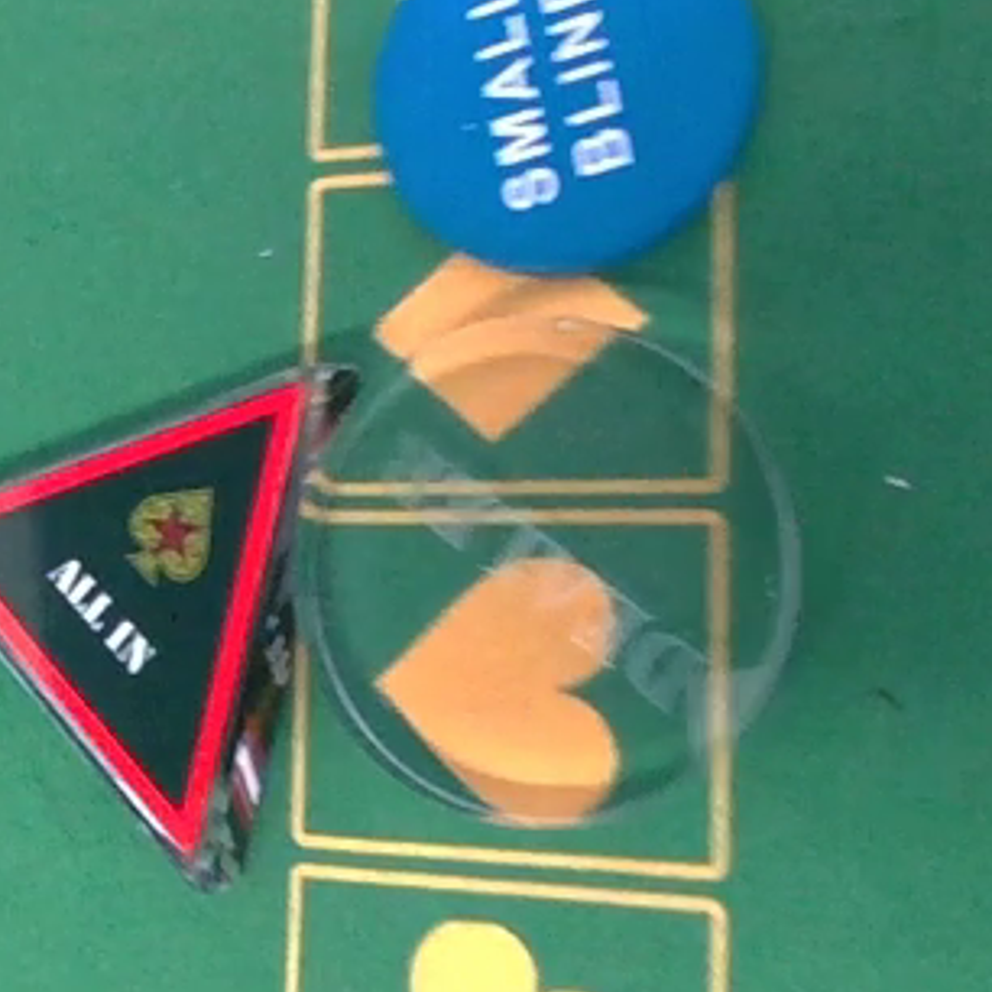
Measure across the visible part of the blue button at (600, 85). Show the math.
Actual size ~ 4.9 cm
Edge pixels: (377, 85), (760, 85)
Apparent size = 760 - 377 = 383 px
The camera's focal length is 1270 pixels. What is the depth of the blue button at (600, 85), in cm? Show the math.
Depth = focal length * actual size / apparent size = 1270 * 4.9 / 383 = 16.2 cm
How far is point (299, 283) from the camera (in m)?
0.171
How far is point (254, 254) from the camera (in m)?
0.173
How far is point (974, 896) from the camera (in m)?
0.141
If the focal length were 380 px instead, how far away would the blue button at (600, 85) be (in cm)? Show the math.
Depth = focal length * actual size / apparent size = 380 * 4.9 / 383 = 4.9 cm
